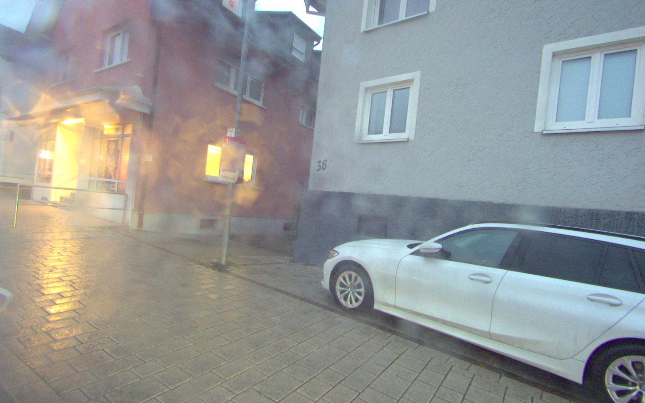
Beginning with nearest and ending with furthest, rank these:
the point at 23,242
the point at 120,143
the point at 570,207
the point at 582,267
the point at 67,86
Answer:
the point at 582,267 → the point at 570,207 → the point at 23,242 → the point at 120,143 → the point at 67,86

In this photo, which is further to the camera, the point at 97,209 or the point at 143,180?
the point at 97,209

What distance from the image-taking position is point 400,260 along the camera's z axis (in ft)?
13.0

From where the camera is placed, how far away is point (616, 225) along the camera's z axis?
4.32 meters

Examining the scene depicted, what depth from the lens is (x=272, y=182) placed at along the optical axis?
14.2m

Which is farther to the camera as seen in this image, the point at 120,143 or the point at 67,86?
the point at 67,86

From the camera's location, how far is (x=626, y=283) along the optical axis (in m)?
2.77

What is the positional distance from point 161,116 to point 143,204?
8.58 ft

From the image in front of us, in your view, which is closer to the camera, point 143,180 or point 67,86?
point 143,180

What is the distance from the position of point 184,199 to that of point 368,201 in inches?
271

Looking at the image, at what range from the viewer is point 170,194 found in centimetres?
1047

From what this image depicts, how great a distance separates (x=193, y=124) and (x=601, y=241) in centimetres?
1086

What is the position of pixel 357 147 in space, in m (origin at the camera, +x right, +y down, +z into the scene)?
(0.72, -1.31, 7.14)

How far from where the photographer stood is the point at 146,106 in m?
9.50

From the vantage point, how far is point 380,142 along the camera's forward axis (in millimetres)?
6804

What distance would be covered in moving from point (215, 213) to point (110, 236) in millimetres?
4239

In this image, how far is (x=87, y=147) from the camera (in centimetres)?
1114

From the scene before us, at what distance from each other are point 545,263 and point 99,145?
1289 centimetres

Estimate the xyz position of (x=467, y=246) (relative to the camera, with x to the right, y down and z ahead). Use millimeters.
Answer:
(1559, 373, 3593)

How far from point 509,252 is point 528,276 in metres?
0.28

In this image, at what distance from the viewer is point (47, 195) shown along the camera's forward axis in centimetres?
1336

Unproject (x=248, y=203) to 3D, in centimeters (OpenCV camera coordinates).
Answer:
(-301, -29, 1318)

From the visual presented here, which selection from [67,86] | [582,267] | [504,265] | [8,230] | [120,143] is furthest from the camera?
[67,86]
